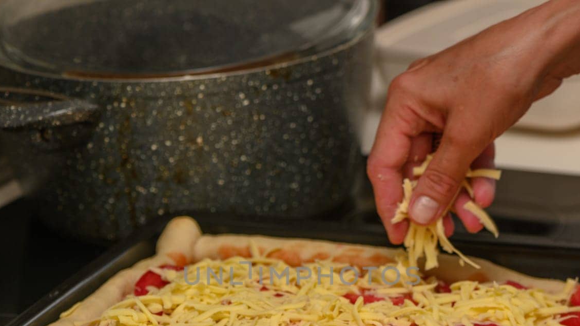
Question: How far off is the speckled grey pot at (186, 140) from pixel (445, 90), in centimeters? Answer in JSON.
Answer: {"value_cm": 20.8}

Question: Does the camera see pixel (445, 90) from a shorter distance than pixel (39, 3)? Answer in JSON.
Answer: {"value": true}

Question: Report the depth value at the speckled grey pot at (186, 140). Measure in centimeters. Answer in JSON.
Answer: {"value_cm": 100.6}

Question: Please tell me the depth of pixel (402, 198) as seen from the camera. Measure in centimeters. Answer in JSON.
Answer: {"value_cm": 94.9}

Question: Tell me the distance from the viewpoint to pixel (139, 213). Measure in centimeters. Answer in JSON.
Answer: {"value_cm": 104.3}

